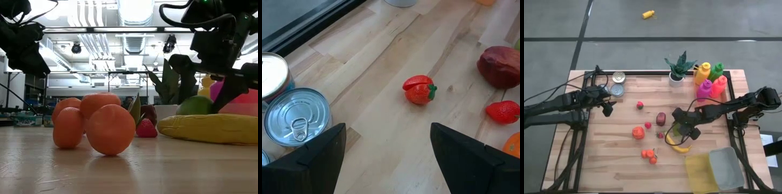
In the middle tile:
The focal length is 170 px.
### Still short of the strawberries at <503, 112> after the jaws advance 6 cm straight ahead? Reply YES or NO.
YES.

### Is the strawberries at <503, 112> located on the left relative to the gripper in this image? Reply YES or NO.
NO.

